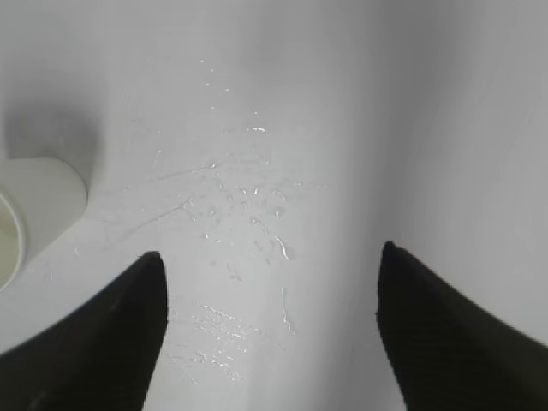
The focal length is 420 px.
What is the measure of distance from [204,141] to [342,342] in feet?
0.594

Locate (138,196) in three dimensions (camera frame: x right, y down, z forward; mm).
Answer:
(-98, 5, 299)

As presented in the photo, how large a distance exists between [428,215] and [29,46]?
0.956ft

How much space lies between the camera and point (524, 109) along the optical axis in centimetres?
27.6

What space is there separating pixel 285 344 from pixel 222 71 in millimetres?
205

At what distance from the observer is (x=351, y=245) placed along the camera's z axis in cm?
30.0

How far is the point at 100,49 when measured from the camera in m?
0.278

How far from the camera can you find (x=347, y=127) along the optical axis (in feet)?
0.927

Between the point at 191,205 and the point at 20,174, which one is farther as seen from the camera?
the point at 191,205

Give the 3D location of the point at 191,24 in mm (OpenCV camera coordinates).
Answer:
(-54, -107, 272)

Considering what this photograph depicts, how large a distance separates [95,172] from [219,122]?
0.313 ft

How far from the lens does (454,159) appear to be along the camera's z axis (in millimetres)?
285

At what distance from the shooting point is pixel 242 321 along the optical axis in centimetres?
31.7

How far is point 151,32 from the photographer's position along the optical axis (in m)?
0.274

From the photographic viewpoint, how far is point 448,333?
0.276ft

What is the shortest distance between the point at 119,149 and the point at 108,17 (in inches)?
3.36

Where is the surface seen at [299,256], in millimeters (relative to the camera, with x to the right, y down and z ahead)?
(17, 48, 304)

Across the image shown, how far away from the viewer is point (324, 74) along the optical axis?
10.86 inches

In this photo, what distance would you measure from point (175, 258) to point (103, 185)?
7.3 cm

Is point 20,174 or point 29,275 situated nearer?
point 20,174

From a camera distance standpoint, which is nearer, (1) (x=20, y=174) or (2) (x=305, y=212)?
(1) (x=20, y=174)
